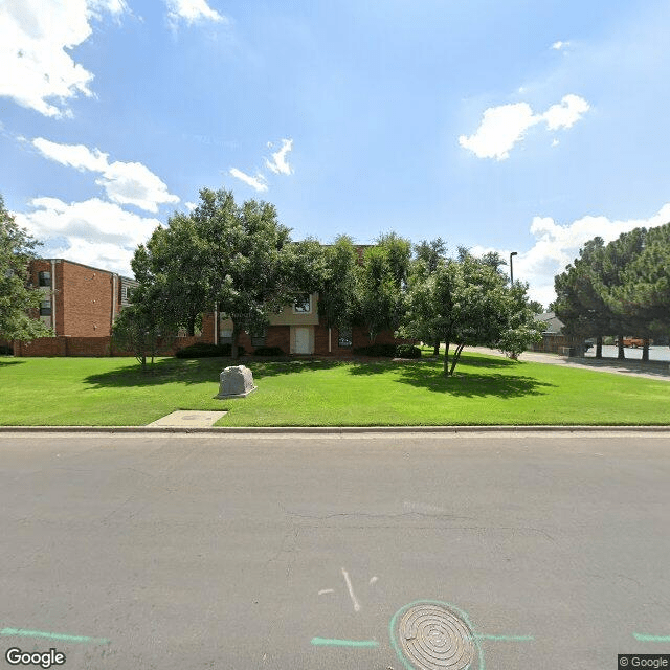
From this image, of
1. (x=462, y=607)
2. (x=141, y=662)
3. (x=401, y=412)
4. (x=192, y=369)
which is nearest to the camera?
(x=141, y=662)

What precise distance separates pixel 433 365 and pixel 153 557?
1995 cm

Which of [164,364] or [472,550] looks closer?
[472,550]

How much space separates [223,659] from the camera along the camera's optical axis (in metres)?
2.44

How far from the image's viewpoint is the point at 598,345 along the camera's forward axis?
33.7 m

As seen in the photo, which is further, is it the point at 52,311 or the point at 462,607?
the point at 52,311

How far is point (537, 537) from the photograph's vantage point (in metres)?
3.97

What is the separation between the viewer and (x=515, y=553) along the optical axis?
3.67 meters

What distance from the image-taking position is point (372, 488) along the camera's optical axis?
526 cm

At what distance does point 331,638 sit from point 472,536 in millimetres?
2127

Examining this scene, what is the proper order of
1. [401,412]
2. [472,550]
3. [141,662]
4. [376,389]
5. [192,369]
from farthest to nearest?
[192,369] → [376,389] → [401,412] → [472,550] → [141,662]

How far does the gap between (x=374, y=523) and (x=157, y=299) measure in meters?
17.3

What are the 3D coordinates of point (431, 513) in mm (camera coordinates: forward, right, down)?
(4512, 1262, 2327)

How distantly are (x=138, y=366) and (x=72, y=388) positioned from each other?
6.70m

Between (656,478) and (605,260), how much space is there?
3252 cm

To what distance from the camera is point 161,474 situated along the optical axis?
5797 mm

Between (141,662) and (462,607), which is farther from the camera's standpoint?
(462,607)

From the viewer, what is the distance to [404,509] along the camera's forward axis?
4617mm

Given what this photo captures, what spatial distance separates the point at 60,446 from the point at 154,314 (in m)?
11.2

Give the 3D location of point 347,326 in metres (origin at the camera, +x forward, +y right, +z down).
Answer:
(24.61, 0.86, -0.63)

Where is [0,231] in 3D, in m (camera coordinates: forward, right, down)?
(24.86, -24.02, -7.41)

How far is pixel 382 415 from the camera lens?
9.52 metres

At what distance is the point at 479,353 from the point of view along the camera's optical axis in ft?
122
